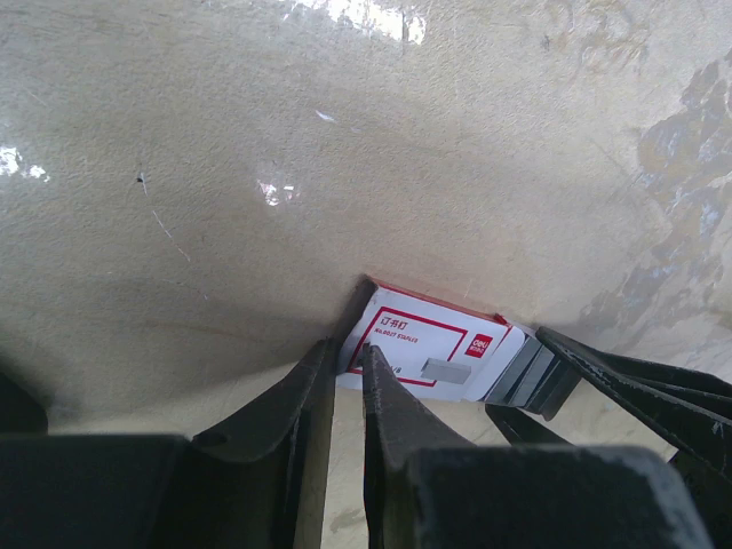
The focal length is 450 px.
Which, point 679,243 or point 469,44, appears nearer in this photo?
point 469,44

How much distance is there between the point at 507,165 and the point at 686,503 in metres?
0.133

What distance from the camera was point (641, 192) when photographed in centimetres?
19.3

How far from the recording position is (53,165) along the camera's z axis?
0.093m

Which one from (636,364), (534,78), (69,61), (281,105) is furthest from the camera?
(636,364)

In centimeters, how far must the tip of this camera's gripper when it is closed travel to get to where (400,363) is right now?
2.3

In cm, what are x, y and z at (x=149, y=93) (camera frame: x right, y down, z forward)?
(-4.8, -4.0, 9.5)

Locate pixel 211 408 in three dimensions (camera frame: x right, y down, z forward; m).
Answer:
(-0.053, 0.042, 0.144)

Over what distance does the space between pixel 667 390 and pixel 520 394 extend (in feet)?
0.187

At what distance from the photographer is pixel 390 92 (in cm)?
11.9

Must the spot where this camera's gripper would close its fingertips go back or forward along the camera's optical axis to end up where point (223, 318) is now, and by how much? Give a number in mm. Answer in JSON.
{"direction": "back", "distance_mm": 18}

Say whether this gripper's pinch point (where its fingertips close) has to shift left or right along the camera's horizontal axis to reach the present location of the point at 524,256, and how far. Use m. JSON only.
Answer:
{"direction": "right", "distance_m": 0.068}

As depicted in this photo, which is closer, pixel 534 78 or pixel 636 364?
pixel 534 78

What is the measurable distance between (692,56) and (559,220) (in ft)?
0.251

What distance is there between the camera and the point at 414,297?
0.492 ft

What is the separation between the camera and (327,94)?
11.2 cm

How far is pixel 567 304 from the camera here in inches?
8.20

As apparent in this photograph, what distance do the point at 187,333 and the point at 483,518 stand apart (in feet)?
0.375

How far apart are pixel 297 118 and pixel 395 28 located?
3.4 centimetres

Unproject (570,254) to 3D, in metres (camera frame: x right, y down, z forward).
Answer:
(0.084, -0.010, 0.191)

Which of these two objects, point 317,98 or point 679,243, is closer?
point 317,98

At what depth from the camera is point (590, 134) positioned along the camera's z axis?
0.161 meters

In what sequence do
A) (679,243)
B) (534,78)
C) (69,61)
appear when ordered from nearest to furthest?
(69,61)
(534,78)
(679,243)

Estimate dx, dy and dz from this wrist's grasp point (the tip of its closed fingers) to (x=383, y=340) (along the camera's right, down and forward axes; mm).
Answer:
(12, -3, 4)

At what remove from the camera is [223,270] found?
123mm

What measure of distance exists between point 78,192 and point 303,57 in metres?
0.060

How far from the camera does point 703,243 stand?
0.241 meters
